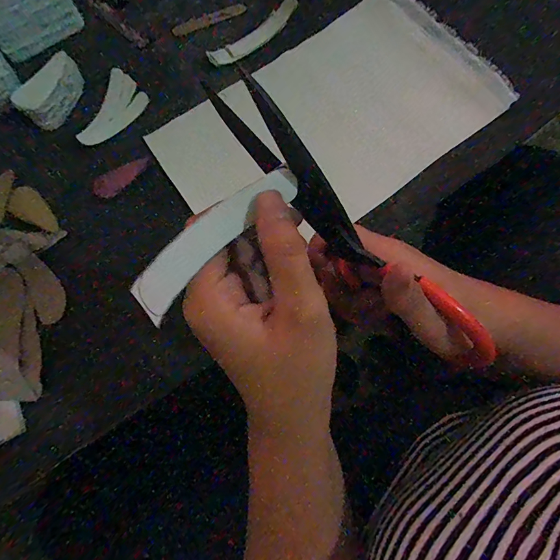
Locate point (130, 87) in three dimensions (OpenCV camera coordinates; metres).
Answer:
(-0.156, -0.202, 0.389)

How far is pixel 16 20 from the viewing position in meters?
0.38

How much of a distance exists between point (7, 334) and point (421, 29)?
51.0 centimetres

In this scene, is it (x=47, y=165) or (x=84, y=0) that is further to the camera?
(x=84, y=0)

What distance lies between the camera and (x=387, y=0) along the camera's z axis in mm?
411

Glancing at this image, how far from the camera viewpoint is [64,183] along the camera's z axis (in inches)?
14.52

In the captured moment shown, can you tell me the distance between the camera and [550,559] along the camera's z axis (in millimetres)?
188

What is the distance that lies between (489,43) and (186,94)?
31.6 centimetres

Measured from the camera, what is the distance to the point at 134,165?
37.9 cm

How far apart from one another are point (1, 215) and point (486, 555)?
45.1 centimetres

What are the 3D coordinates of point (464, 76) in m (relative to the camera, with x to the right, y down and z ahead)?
(0.194, -0.215, 0.392)

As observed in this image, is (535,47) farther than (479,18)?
No

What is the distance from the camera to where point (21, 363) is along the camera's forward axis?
1.085 feet

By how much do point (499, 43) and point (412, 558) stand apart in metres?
0.44

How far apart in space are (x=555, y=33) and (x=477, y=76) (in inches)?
3.13

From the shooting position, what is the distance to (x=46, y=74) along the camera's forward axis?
1.177 ft

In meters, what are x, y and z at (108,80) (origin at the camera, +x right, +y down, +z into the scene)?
(-0.179, -0.209, 0.388)

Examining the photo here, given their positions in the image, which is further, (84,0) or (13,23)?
(84,0)

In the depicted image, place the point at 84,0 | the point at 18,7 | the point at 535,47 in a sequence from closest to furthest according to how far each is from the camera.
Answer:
1. the point at 535,47
2. the point at 18,7
3. the point at 84,0

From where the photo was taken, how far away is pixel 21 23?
0.38 meters

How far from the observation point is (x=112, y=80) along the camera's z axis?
388 millimetres

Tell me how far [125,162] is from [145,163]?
0.02 meters

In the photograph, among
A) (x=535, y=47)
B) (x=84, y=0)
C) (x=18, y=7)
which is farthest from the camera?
(x=84, y=0)
